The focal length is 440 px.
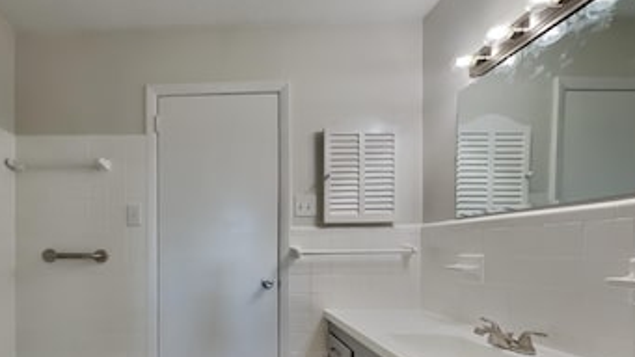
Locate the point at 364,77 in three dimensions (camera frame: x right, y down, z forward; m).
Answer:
(0.21, -0.52, 2.57)

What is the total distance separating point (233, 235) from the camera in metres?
2.34

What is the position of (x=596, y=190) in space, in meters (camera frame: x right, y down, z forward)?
(0.74, 0.05, 1.46)

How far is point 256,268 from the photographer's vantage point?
2.34 m

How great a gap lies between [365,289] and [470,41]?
124 cm

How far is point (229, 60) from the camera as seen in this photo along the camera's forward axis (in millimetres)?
2455

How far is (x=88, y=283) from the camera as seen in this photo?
7.01ft

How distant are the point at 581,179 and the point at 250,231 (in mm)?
1418

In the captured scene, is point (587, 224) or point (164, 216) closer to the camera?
point (587, 224)

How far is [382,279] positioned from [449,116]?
2.83 feet

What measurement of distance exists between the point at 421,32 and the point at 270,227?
1290mm

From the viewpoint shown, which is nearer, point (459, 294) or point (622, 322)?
point (622, 322)

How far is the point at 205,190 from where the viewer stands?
235 centimetres

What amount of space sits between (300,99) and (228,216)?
2.42 ft

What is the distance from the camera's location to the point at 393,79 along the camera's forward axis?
259 centimetres

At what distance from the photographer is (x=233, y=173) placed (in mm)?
2387

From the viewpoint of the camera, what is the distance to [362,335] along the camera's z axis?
1.70 m

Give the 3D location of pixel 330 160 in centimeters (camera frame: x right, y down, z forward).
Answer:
(4, -8, 243)

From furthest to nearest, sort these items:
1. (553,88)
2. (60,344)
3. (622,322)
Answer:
(60,344) > (553,88) > (622,322)

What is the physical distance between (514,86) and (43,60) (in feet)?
7.29

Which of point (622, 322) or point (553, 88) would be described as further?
point (553, 88)

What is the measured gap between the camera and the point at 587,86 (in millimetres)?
1550

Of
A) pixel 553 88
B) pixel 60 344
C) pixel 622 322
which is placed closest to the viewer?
pixel 622 322
